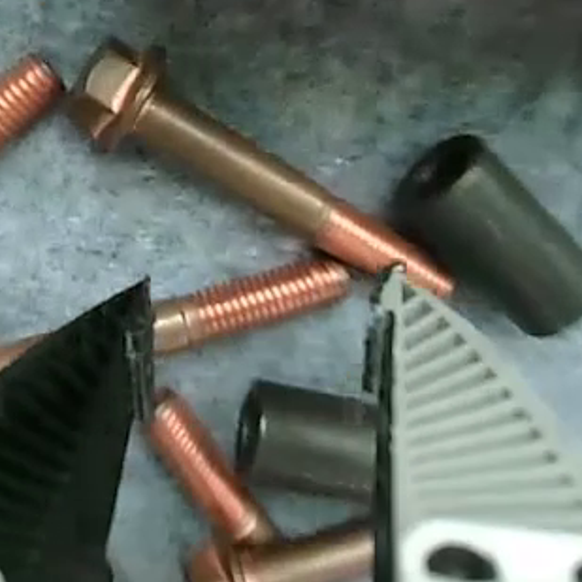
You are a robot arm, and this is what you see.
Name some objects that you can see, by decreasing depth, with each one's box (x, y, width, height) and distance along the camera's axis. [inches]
- black cylindrical sleeve: [235, 380, 142, 123], 5.8 in
- copper flange bolt: [70, 40, 382, 258], 5.3 in

